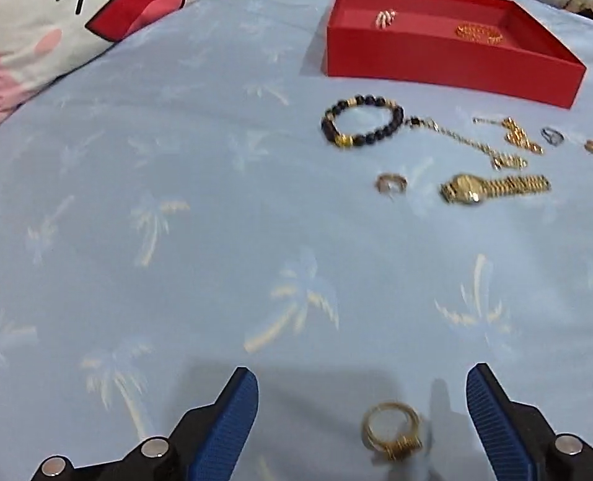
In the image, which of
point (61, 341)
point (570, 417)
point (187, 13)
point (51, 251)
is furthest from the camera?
point (187, 13)

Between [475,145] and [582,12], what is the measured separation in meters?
0.59

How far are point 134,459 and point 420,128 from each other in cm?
25.9

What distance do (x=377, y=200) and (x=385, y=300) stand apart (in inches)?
2.57

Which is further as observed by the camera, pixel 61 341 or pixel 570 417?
pixel 61 341

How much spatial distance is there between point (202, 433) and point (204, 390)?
0.07 metres

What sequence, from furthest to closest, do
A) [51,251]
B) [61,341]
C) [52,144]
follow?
[52,144] > [51,251] > [61,341]

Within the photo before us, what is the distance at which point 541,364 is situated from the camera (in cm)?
13.4

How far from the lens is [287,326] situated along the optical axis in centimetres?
16.2

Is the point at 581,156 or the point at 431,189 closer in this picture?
the point at 431,189

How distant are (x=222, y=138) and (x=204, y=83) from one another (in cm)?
10.6

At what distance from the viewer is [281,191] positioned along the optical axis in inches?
8.58

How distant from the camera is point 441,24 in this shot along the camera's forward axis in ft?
1.39

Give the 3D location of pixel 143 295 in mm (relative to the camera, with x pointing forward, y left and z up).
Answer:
(178, 77, -26)

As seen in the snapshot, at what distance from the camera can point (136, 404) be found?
0.14 metres

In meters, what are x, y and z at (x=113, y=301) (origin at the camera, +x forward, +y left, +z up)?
(0.177, 0.094, -0.029)

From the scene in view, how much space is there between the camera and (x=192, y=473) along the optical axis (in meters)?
0.07

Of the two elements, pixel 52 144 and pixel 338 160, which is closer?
pixel 338 160

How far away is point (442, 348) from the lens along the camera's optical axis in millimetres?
147

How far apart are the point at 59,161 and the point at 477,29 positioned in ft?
1.63

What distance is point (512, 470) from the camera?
0.211 ft

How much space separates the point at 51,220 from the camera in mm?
224

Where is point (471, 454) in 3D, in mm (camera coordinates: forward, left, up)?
(116, -64, -81)
